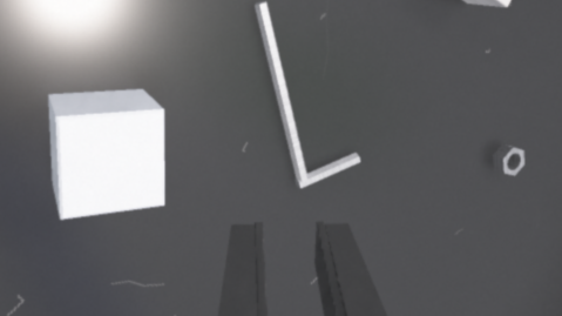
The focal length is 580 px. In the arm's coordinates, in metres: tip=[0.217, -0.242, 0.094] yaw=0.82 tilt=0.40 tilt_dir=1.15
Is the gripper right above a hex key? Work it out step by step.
Hex key: at (288, 111)
Spot straight below the gripper: (185, 139)
Error right in the image ≈ 0.040 m
Error up in the image ≈ 0.007 m
Image right, in the arm's axes = (cos(yaw), sin(yaw)) = (cos(0.82), sin(0.82)) = (0.682, 0.731)
Image up, in the arm's axes = (-sin(yaw), cos(yaw)) = (-0.731, 0.682)
Move = error right × image right + error up × image up = 0.040 × (0.682, 0.731) + 0.007 × (-0.731, 0.682) = (0.022, 0.034) m
Target = tip + move = (0.217, -0.242) + (0.022, 0.034) = (0.239, -0.208) m
Distance to move = √(0.022² + 0.034²) = 0.040 m
Lined up (within 0.02 m)? 0.040 ≥ 0.02, so no
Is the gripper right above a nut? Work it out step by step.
Nut: at (513, 160)
Spot straight below the gripper: (185, 139)
Error right in the image ≈ 0.164 m
Error up in the image ≈ -0.032 m
Image right, in the arm's axes = (cos(yaw), sin(yaw)) = (cos(0.82), sin(0.82)) = (0.682, 0.731)
Image up, in the arm's axes = (-sin(yaw), cos(yaw)) = (-0.731, 0.682)
Move = error right × image right + error up × image up = 0.164 × (0.682, 0.731) + (-0.032) × (-0.731, 0.682) = (0.135, 0.098) m
Target = tip + move = (0.217, -0.242) + (0.135, 0.098) = (0.352, -0.144) m
Distance to move = √(0.135² + 0.098²) = 0.167 m
Lined up (within 0.02 m)? 0.167 ≥ 0.02, so no
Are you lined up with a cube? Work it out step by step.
Cube: at (106, 152)
Spot straight below the gripper: (185, 139)
Error right in the image ≈ -0.034 m
Error up in the image ≈ 0.010 m, after correcting for the viewing angle (in raw pixels, the point is below the landing spot)
Image right, in the arm's axes = (cos(yaw), sin(yaw)) = (cos(0.82), sin(0.82)) = (0.682, 0.731)
Image up, in the arm's axes = (-sin(yaw), cos(yaw)) = (-0.731, 0.682)
Move = error right × image right + error up × image up = -0.034 × (0.682, 0.731) + 0.010 × (-0.731, 0.682) = (-0.030, -0.018) m
Target = tip + move = (0.217, -0.242) + (-0.030, -0.018) = (0.187, -0.260) m
Distance to move = √((-0.030)² + (-0.018)²) = 0.035 m
Lined up (within 0.02 m)? 0.035 ≥ 0.02, so no
